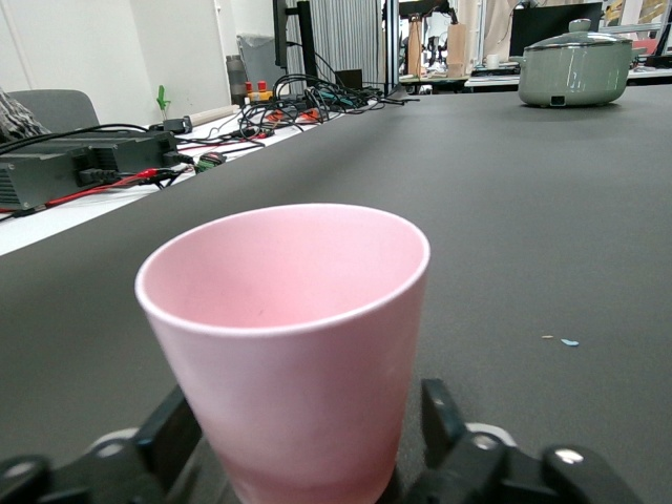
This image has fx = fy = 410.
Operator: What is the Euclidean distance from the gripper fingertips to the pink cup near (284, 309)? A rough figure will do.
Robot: It measures 0.05 m.
